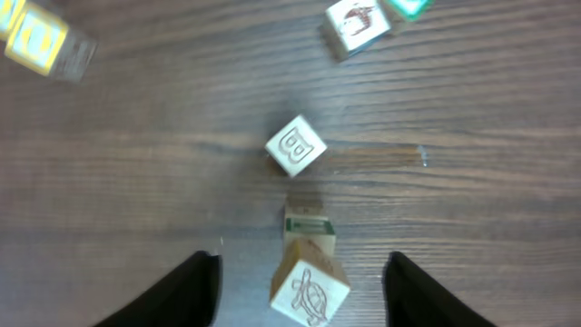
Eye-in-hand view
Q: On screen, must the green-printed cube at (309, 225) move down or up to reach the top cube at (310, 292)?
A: Down
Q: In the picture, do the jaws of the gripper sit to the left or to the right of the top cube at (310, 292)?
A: Left
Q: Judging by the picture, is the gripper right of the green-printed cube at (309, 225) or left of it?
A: Left
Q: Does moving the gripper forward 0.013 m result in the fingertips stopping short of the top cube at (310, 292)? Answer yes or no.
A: Yes
